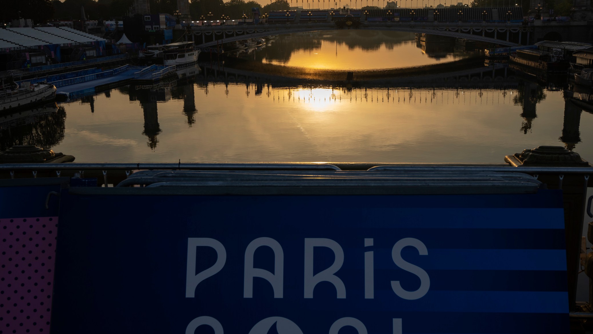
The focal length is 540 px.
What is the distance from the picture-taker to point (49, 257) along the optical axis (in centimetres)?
357

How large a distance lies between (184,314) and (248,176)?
0.98m

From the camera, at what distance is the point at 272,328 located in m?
3.20

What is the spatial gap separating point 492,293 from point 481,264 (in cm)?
18

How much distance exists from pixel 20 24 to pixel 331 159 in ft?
196

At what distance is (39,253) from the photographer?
3.56 meters

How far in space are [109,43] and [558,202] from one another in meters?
70.5

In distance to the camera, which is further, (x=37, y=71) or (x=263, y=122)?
(x=37, y=71)

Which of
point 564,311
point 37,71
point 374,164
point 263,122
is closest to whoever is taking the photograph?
point 564,311

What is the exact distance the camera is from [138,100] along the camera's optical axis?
4079 cm

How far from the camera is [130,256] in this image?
334 cm

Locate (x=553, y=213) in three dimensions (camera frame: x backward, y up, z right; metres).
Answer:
(-3.22, -0.28, 1.55)

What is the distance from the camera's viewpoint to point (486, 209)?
3229 mm

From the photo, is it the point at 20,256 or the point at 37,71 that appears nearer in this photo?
the point at 20,256

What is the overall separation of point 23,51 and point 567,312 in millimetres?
56414

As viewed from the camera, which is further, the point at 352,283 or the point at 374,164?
the point at 374,164

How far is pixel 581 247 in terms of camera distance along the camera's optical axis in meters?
5.16

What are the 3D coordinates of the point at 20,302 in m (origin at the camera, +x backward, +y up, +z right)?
(-3.54, -0.86, -1.75)

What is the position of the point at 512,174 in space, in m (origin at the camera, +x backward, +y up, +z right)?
(-3.78, -0.05, 1.53)

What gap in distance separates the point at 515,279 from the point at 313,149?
21.5 meters

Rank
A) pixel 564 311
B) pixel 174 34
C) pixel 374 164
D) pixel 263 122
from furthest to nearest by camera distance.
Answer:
pixel 174 34 → pixel 263 122 → pixel 374 164 → pixel 564 311

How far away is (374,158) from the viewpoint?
74.3 feet

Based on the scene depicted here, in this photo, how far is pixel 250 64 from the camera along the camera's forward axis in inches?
2834
